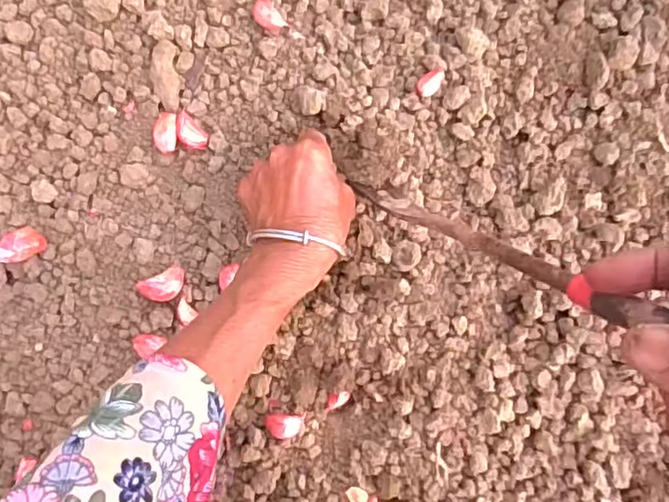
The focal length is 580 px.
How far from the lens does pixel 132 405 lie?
27.6 cm

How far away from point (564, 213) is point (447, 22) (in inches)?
7.23

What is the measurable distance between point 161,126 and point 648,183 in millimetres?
404

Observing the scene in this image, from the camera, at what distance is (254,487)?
1.524 ft

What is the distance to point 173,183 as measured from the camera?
0.460 m

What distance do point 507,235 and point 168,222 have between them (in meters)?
0.275

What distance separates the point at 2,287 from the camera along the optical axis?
43.4 cm

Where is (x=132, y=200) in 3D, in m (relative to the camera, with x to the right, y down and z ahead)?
(-0.165, -0.041, 0.453)

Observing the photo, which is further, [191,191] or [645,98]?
[645,98]

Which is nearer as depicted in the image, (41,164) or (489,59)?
(41,164)

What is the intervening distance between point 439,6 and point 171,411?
0.384 m

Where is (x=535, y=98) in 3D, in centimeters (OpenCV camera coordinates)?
(16.7, -13.0, 50.5)

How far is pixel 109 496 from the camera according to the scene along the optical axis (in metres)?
0.246

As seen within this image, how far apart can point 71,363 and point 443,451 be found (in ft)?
1.007

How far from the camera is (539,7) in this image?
498 mm

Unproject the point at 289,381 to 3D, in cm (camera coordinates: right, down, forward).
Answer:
(-3.8, 10.4, 47.0)

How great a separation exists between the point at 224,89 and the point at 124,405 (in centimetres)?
27.8

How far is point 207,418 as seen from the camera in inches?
11.60

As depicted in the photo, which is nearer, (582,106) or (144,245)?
(144,245)

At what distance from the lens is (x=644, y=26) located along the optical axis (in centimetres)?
50.5

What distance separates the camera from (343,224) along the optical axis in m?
0.404
